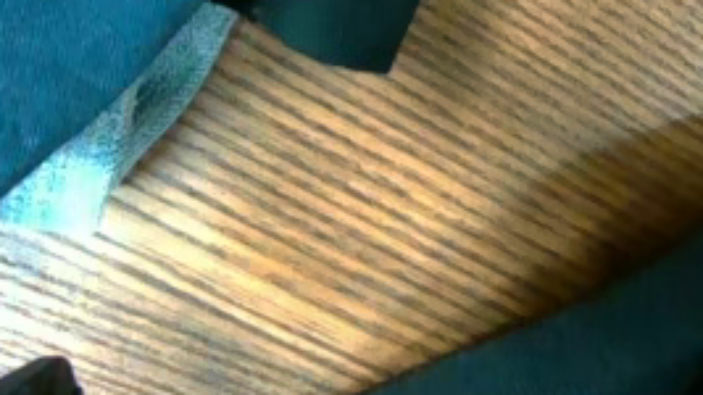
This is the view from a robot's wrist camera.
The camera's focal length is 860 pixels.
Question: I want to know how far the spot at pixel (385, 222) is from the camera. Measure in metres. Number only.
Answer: 0.13

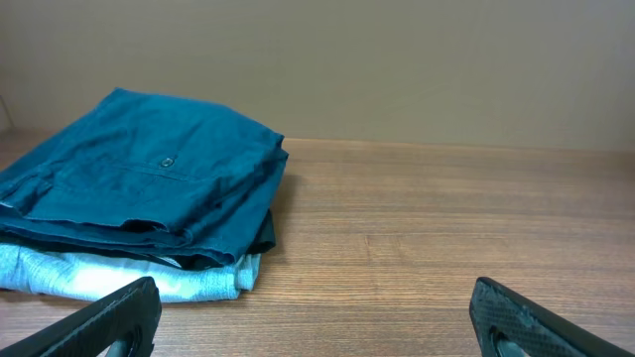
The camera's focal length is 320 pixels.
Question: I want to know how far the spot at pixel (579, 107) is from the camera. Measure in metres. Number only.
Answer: 0.60

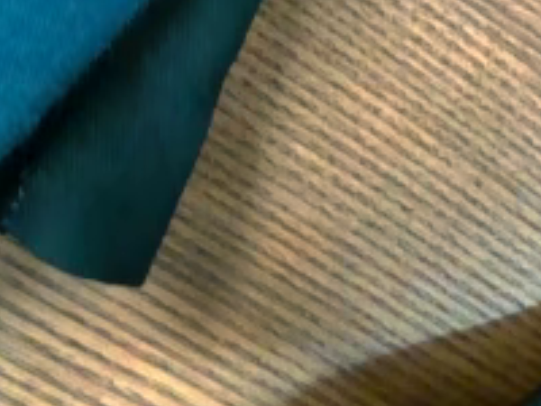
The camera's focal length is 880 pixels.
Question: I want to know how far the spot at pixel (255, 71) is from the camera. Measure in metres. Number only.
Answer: 0.12

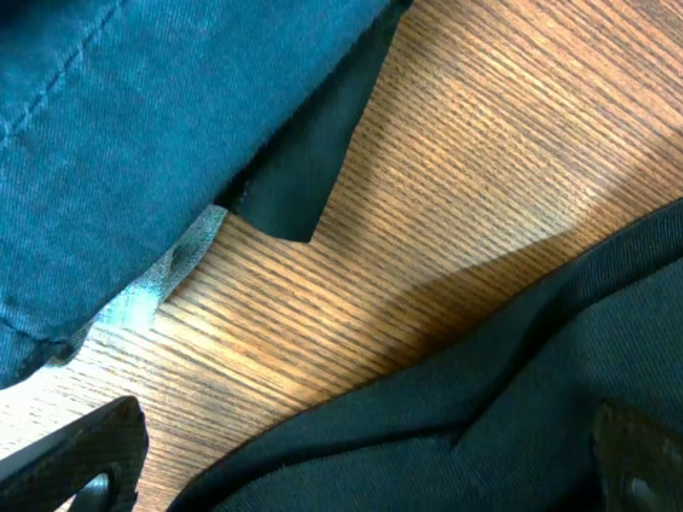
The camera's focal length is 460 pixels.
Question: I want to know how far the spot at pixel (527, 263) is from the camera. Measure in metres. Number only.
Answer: 0.13

